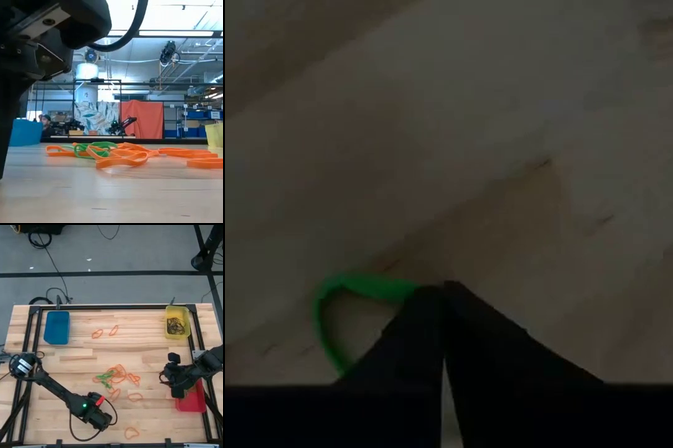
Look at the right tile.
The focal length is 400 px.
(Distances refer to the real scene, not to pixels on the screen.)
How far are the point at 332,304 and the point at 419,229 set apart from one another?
2.9cm

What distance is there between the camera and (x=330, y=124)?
90 mm

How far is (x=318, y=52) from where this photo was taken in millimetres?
86

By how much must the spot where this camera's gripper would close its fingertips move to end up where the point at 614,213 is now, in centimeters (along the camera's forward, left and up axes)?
(0.5, -4.6, 2.3)

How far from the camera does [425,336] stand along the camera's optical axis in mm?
70

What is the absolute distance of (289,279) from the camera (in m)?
0.10

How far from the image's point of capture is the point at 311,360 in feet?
0.34

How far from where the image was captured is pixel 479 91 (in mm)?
98

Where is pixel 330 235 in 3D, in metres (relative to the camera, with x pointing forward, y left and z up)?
(0.096, 0.029, -0.003)

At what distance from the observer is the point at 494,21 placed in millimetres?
95

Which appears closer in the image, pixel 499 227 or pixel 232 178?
pixel 232 178

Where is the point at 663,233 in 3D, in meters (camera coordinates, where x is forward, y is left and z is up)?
(0.121, -0.060, -0.003)

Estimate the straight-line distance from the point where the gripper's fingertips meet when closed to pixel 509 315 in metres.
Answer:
0.02

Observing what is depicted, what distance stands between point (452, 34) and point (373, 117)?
0.03 m

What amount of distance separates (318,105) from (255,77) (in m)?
0.01

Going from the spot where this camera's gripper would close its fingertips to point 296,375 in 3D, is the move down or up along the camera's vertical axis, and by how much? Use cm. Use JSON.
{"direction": "down", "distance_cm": 2.0}

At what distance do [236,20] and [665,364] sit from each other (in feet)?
0.50

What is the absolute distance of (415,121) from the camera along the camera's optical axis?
3.75 inches

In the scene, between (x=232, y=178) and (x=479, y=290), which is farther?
(x=479, y=290)

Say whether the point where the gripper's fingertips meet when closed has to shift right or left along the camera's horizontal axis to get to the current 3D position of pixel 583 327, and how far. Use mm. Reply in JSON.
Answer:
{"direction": "right", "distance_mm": 40}

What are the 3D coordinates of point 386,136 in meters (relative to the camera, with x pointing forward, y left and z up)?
(0.094, 0.015, 0.021)

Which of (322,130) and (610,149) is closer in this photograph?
(322,130)

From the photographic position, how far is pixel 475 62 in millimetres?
96

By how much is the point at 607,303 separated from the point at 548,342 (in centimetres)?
2.1
